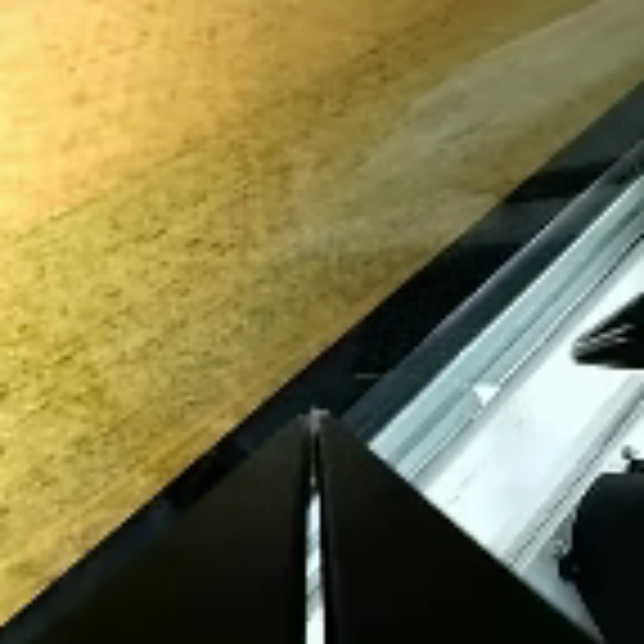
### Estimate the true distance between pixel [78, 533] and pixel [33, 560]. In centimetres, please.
2 centimeters

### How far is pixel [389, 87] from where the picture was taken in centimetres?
55 centimeters

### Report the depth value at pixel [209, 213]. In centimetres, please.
47 centimeters

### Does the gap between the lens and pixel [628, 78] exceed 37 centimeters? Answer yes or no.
yes

